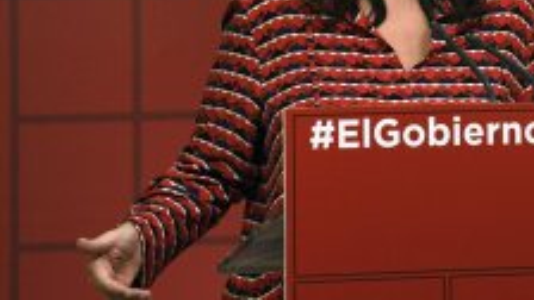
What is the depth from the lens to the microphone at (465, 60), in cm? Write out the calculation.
Edges: (431, 20), (497, 100)
True size parallel to the image plane ~ 13.1 cm
Size in the image = sqrt((497 - 431)**2 + (100 - 20)**2) = 104 px
Focal length ~ 4240 px
Depth = focal length * true size / size in the image = 4240 * 13.1 / 104 = 534.1 cm
